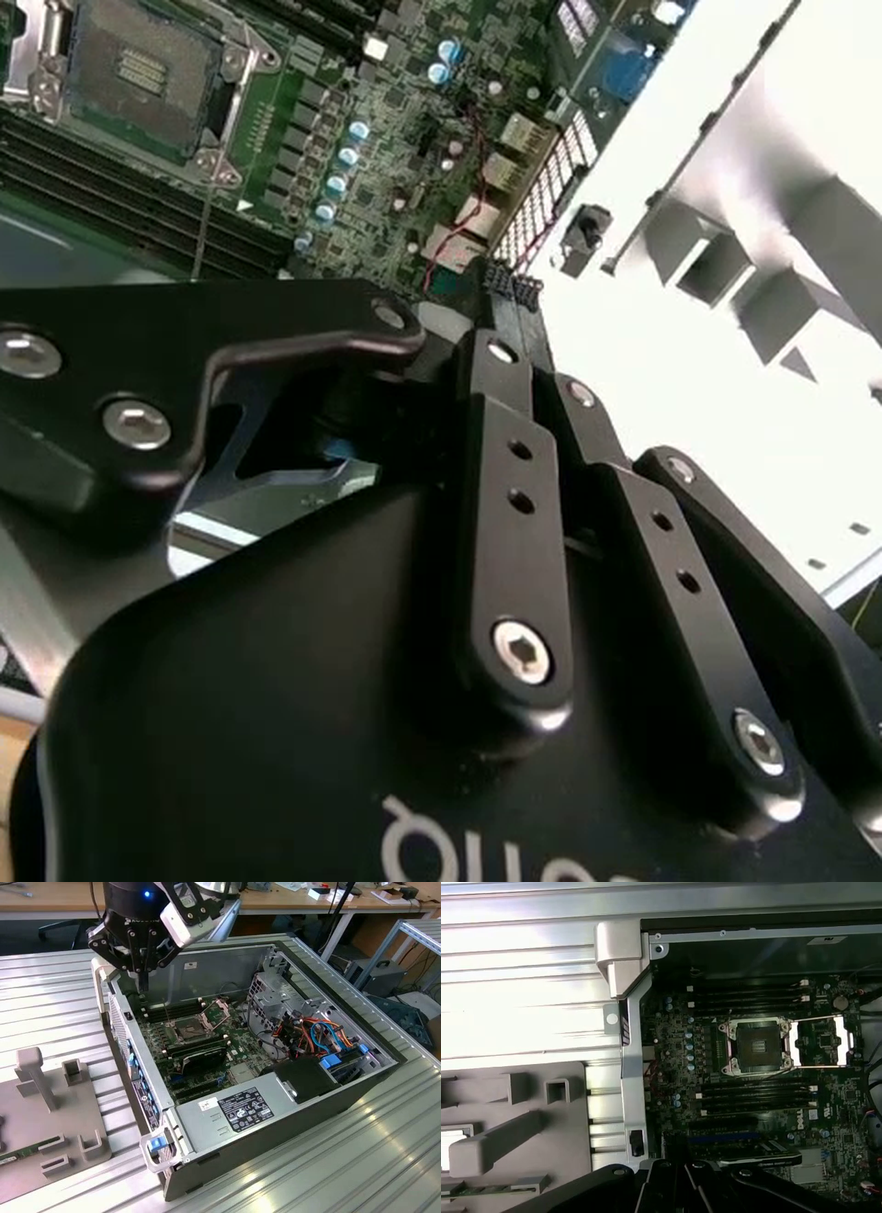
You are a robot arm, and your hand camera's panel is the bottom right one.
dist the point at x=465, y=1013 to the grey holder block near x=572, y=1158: 0.244 m
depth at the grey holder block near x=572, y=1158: 0.364 m
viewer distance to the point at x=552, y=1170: 0.363 m
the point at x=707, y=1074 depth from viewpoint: 0.357 m
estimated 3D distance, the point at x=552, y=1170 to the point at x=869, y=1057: 0.460 m
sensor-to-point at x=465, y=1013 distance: 0.367 m
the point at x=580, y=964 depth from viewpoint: 0.371 m
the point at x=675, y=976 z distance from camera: 0.329 m
